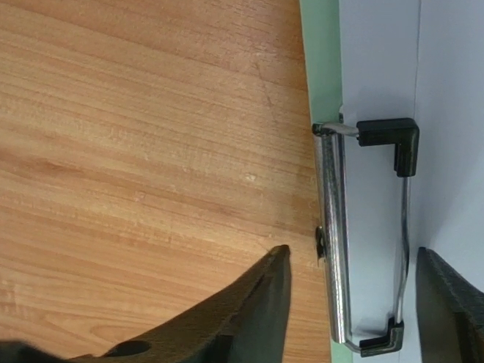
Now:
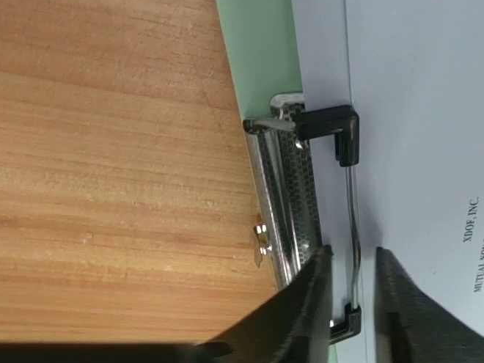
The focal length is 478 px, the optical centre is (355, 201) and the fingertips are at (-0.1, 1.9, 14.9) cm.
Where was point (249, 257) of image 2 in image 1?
[285, 238]
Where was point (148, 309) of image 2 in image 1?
[186, 277]
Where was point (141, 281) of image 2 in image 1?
[183, 248]
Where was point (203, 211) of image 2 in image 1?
[245, 184]
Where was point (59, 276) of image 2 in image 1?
[111, 231]
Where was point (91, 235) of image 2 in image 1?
[143, 194]
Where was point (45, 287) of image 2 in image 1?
[98, 241]
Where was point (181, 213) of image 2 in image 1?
[225, 184]
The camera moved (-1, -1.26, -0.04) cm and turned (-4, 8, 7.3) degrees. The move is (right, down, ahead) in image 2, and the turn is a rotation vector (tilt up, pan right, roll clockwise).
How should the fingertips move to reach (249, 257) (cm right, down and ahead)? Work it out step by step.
In image 1: (285, 238)
Lens distortion: small
Corrected for the turn = (285, 238) rotated by (4, -8, -7.3) degrees = (219, 218)
Disparity in y = 218 - 257 = -39 px
Pixels from centre = 218 - 201 = 17 px
Depth = (focal length · move down - pixels from centre · move ahead) / disparity = (478 · (-1.26) - 17 · (-0.04)) / (-39) = (-602.28 - (-0.68)) / (-39) = -601.6 / (-39) = 15.4 cm
Right of the camera = (x - centre x) · depth / focal length = (249 - 355) · 15.4 / 478 = -3.4 cm
Down from the camera = (y - centre y) · depth / focal length = (257 - 201) · 15.4 / 478 = 1.8 cm
From the fingertips = (right, down, depth) - fingertips = (-3.4, 1.8, 15.4) - (-0.1, 1.9, 14.9) = (-3.3, -0.1, 0.5) cm
Would the fingertips close on that exact spot? maybe
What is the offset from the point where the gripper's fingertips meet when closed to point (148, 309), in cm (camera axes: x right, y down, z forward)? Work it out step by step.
In image 1: (186, 277)
Lens distortion: small
Corrected for the turn = (186, 277) rotated by (4, -8, -7.3) degrees = (119, 273)
Disparity in y = 273 - 309 = -36 px
Pixels from centre = 273 - 201 = 72 px
Depth = (focal length · move down - pixels from centre · move ahead) / disparity = (478 · (-1.26) - 72 · (-0.04)) / (-36) = (-602.28 - (-2.88)) / (-36) = -599.4 / (-36) = 16.6 cm
Right of the camera = (x - centre x) · depth / focal length = (148 - 355) · 16.6 / 478 = -7.2 cm
Down from the camera = (y - centre y) · depth / focal length = (309 - 201) · 16.6 / 478 = 3.8 cm
From the fingertips = (right, down, depth) - fingertips = (-7.2, 3.8, 16.6) - (-0.1, 1.9, 14.9) = (-7.1, 1.9, 1.7) cm
Would the fingertips close on that exact spot? no
